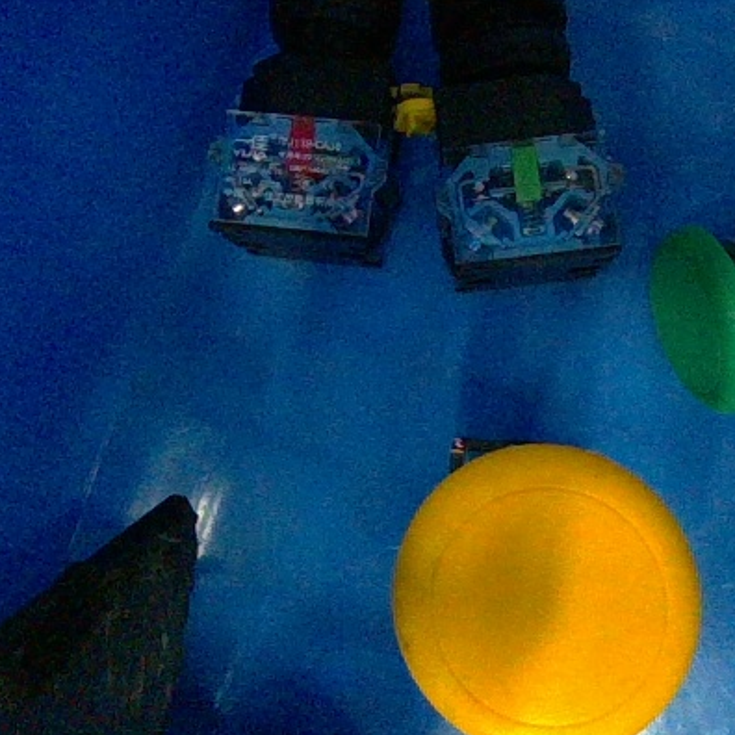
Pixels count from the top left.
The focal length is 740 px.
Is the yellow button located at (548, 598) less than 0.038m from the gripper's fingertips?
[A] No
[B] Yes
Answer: B
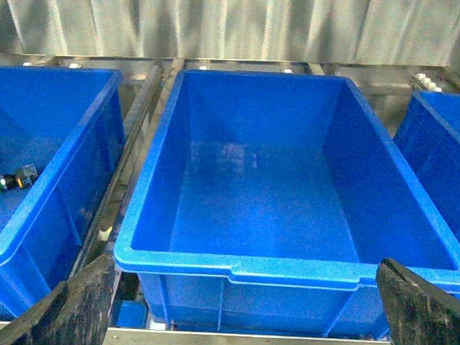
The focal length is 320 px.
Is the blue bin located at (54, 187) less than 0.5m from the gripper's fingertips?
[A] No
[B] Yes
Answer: B
